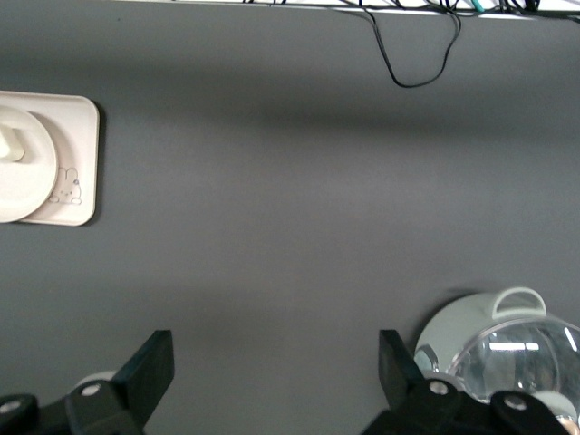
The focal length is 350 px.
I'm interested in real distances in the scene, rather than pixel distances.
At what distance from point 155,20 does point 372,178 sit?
457mm

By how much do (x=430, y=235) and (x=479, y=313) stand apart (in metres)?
0.145

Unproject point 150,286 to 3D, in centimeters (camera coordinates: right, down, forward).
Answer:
(-24.9, 12.0, 61.5)

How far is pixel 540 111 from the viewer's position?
0.569 meters

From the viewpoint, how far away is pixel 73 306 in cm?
62.3

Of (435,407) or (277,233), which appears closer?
(435,407)

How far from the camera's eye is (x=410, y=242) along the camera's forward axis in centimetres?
59.0

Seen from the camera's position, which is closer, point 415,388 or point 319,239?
point 415,388

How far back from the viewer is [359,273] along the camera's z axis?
1.957 ft

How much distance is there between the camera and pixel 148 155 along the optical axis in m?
0.603

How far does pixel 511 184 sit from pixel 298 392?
507 millimetres

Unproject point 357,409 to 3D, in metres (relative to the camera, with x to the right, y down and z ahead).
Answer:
(0.114, 0.333, 0.609)

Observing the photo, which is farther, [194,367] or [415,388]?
[194,367]

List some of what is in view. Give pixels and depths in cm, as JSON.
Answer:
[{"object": "bun", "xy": [9, 145], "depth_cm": 59.7}, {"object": "plate", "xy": [27, 177], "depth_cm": 61.4}, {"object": "tray", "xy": [77, 149], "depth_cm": 60.7}]

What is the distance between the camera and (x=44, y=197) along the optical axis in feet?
2.006

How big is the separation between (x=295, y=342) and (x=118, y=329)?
12.51 inches

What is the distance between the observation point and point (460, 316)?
1.703ft

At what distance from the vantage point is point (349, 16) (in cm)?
57.5
